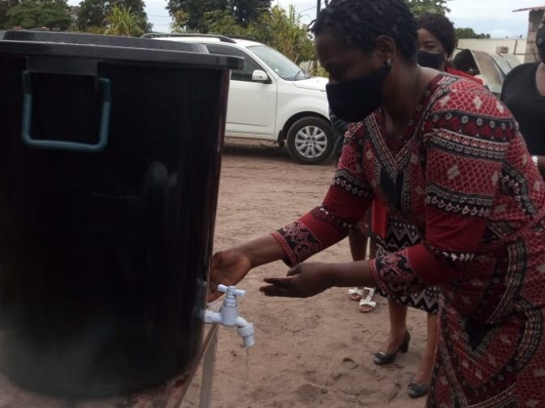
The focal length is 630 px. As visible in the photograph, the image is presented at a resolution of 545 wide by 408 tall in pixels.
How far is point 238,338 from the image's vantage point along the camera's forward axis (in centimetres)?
331

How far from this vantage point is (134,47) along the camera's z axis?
49.7 inches

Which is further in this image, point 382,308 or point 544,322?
point 382,308

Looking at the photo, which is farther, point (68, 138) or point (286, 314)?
point (286, 314)

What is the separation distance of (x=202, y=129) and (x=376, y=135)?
466mm

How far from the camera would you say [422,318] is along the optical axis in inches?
145

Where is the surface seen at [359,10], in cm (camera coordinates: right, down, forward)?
(18, -40, 131)

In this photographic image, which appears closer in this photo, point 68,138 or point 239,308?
point 68,138

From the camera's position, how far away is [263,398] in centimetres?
277

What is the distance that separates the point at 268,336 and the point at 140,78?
94.0 inches

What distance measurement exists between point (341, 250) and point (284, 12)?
561 inches

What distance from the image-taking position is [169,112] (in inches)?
48.3

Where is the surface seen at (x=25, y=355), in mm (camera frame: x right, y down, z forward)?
(-525, 322, 1339)

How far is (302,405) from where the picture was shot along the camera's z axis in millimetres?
2733

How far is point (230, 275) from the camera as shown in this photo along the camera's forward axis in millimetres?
1742

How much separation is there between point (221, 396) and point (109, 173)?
181cm

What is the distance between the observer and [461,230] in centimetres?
130

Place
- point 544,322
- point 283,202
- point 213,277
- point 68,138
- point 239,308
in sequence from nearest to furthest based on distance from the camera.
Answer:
point 68,138 < point 544,322 < point 213,277 < point 239,308 < point 283,202

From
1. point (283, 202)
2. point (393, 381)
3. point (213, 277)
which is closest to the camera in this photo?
point (213, 277)

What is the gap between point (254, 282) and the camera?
4.09 m

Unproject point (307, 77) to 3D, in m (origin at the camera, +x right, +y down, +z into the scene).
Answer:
(0.47, -1.70, 8.48)

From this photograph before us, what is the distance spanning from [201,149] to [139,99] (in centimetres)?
18

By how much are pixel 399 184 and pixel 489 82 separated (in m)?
7.23
